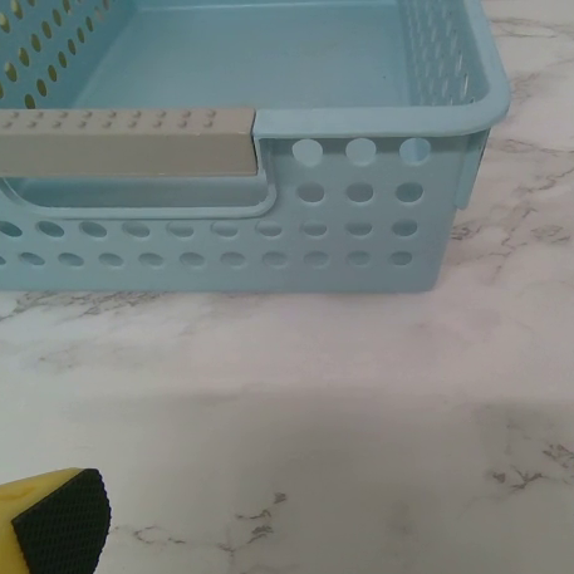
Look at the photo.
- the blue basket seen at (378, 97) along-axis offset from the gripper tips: 23 cm.
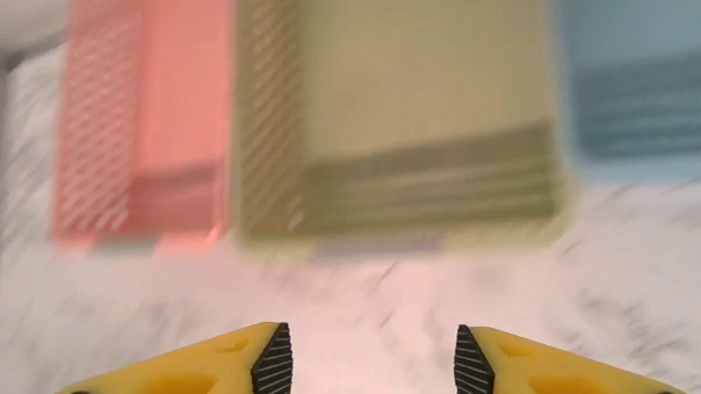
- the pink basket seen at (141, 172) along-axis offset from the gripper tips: 35 cm.
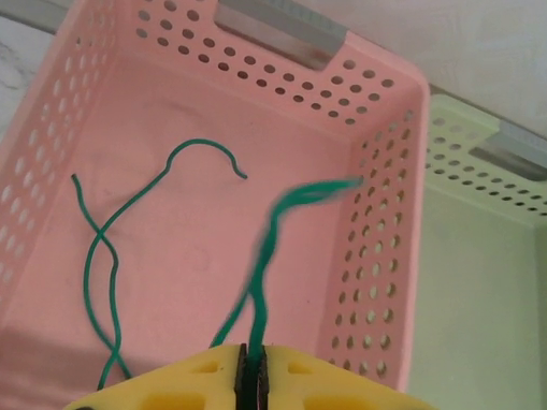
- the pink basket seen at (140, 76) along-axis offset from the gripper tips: 24 cm.
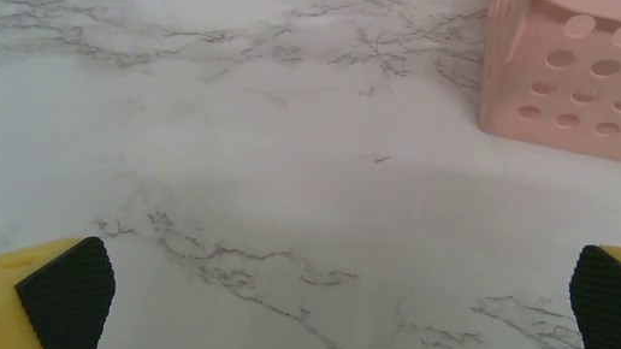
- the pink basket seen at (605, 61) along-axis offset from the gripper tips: 7 cm.
